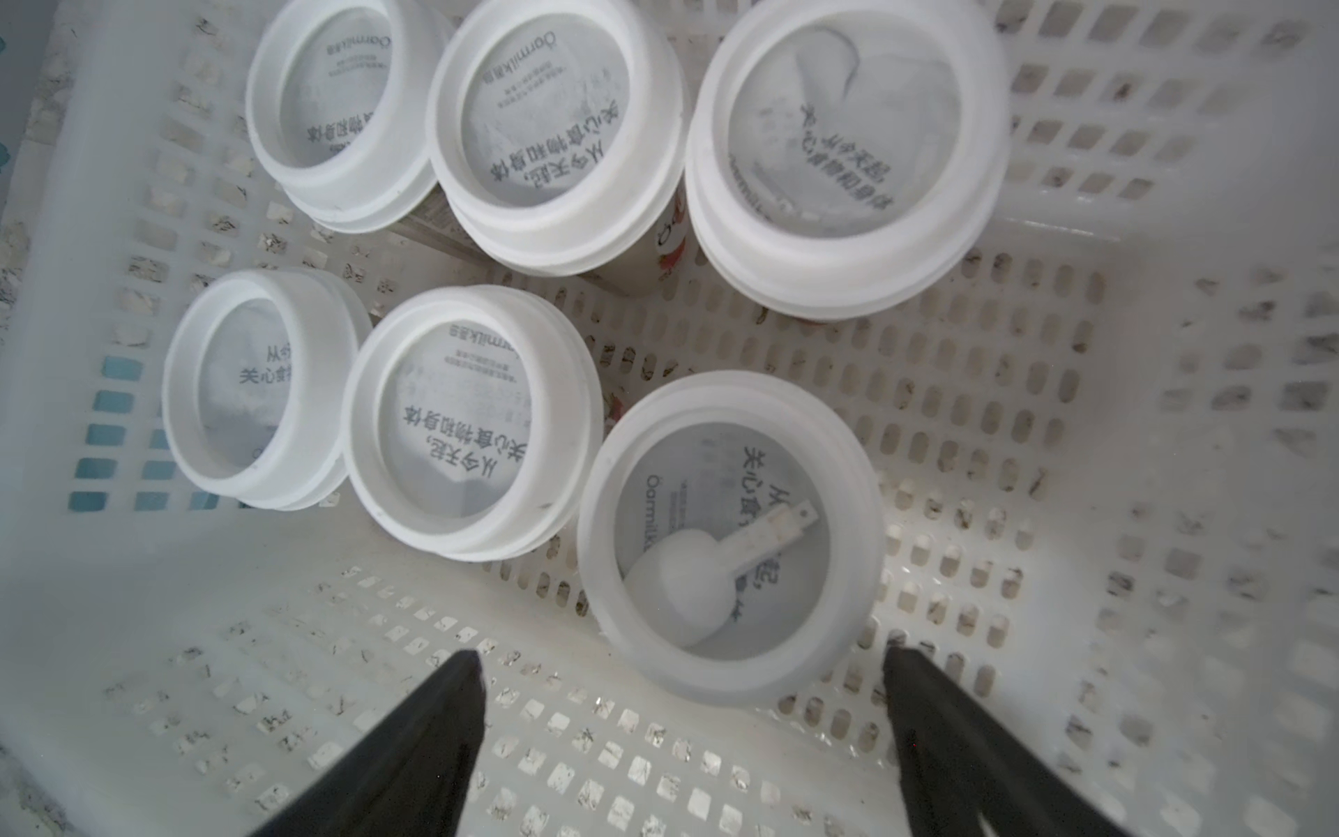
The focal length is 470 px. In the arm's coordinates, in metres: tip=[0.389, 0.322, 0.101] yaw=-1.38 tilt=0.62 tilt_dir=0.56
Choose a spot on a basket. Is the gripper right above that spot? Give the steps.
Basket: pixel (1160, 348)
Where the gripper would land: (680, 675)
Offset right in the picture ≈ 0.134 m
Offset up in the picture ≈ 0.076 m
Picture right, in the arm's axes = (cos(yaw), sin(yaw)) = (cos(-1.38), sin(-1.38)) = (0.190, -0.982)
Picture up, in the arm's axes = (-sin(yaw), cos(yaw)) = (0.982, 0.190)
Move = offset right · picture right + offset up · picture up = 0.134 · (0.190, -0.982) + 0.076 · (0.982, 0.190) = (0.100, -0.117) m
Goal = tip + move = (0.389, 0.322) + (0.100, -0.117) = (0.489, 0.205) m
Distance to move = √(0.100² + (-0.117)²) = 0.154 m
Lined up (within 0.02 m)? 0.154 ≥ 0.02, so no
